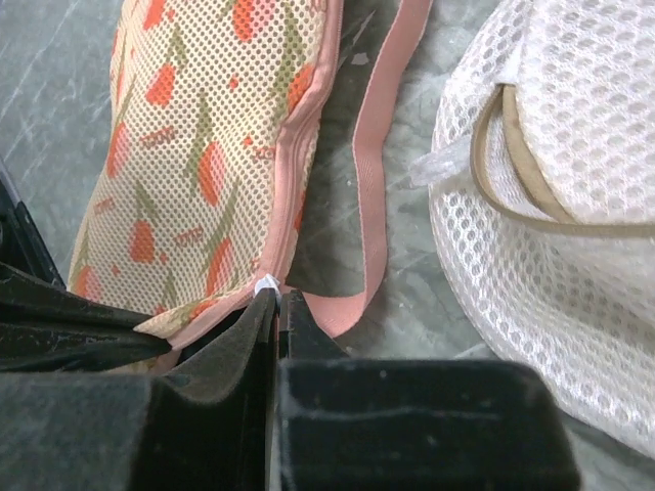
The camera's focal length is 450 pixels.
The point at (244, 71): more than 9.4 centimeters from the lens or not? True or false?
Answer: True
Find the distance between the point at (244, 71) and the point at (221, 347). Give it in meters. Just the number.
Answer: 0.151
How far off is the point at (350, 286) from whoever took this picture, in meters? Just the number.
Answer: 0.202
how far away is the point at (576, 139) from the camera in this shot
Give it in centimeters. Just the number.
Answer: 12.6
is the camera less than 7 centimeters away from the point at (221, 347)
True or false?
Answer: False
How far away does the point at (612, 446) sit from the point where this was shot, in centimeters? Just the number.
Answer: 14.5
